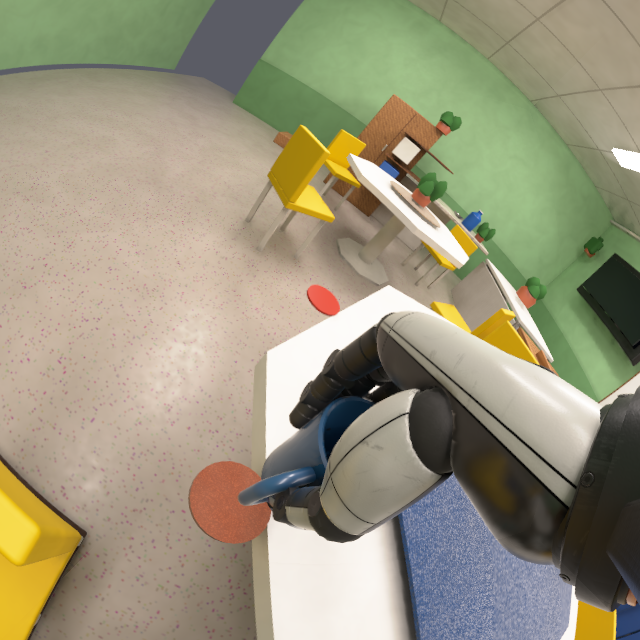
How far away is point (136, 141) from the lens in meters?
1.978

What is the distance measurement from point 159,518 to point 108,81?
455.0cm

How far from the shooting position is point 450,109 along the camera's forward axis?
3772 mm

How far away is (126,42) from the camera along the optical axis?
9.020 feet

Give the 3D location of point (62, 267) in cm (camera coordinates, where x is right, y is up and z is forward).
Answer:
(-115.7, 23.6, 104.4)

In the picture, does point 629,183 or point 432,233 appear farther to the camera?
point 629,183

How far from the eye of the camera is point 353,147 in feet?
10.229

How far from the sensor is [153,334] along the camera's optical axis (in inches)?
46.61

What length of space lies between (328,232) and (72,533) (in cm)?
290.6

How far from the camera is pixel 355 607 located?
0.957 feet

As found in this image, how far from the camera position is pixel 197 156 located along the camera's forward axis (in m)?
2.386

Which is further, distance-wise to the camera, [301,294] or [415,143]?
[415,143]

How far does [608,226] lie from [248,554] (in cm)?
687.3

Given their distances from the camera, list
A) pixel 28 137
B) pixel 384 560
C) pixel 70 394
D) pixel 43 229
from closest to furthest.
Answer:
pixel 384 560 < pixel 70 394 < pixel 43 229 < pixel 28 137

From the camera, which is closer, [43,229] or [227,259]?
[43,229]

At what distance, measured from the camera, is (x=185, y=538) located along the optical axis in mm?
770

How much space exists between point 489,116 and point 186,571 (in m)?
5.857

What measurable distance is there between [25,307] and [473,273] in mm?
4591

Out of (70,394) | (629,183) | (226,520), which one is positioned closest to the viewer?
(226,520)

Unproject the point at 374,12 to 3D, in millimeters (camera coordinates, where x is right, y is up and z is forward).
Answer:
(852, 4807, 3093)

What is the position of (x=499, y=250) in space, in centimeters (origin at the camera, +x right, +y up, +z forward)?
(319.4, 123.7, 479.6)

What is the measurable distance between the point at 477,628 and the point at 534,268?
600.5 centimetres

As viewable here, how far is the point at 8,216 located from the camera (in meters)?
0.932
